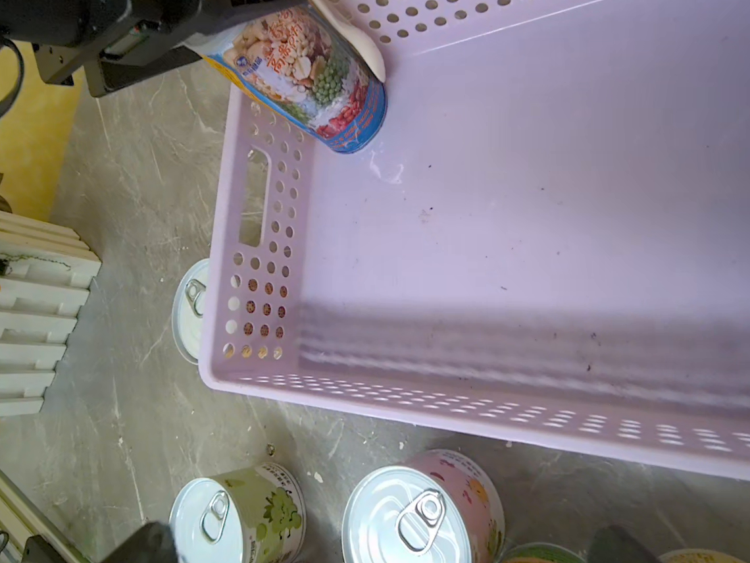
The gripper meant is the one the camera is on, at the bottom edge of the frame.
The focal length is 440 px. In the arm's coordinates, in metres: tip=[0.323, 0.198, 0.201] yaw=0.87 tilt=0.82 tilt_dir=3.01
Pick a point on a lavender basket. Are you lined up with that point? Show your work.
Lavender basket: pixel (548, 439)
Going straight down, the gripper lands at: (540, 450)
Offset right in the image ~ 0.017 m
Offset up in the image ~ 0.013 m
Image right, in the arm's axes = (cos(yaw), sin(yaw)) = (cos(0.87), sin(0.87)) = (0.645, 0.764)
Image up, in the arm's axes = (-sin(yaw), cos(yaw)) = (-0.764, 0.645)
Move = offset right * image right + offset up * image up = 0.017 * (0.645, 0.764) + 0.013 * (-0.764, 0.645) = (0.001, 0.021) m
New position = tip + move = (0.323, 0.198) + (0.001, 0.021) = (0.324, 0.219) m
Length of the move = sqrt(0.001**2 + 0.021**2) = 0.021 m
Lined up (within 0.02 m)? 0.021 >= 0.02, so no
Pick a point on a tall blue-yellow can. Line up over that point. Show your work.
Tall blue-yellow can: pixel (314, 81)
Going straight down, the gripper lands at: (540, 450)
Offset right in the image ~ -0.110 m
Offset up in the image ~ 0.214 m
Image right, in the arm's axes = (cos(yaw), sin(yaw)) = (cos(0.87), sin(0.87)) = (0.645, 0.764)
Image up, in the arm's axes = (-sin(yaw), cos(yaw)) = (-0.764, 0.645)
Move = offset right * image right + offset up * image up = -0.110 * (0.645, 0.764) + 0.214 * (-0.764, 0.645) = (-0.234, 0.054) m
New position = tip + move = (0.323, 0.198) + (-0.234, 0.054) = (0.089, 0.252) m
Length of the move = sqrt((-0.234)**2 + 0.054**2) = 0.240 m
Lined up before moving (within 0.02 m)? 0.240 >= 0.02, so no
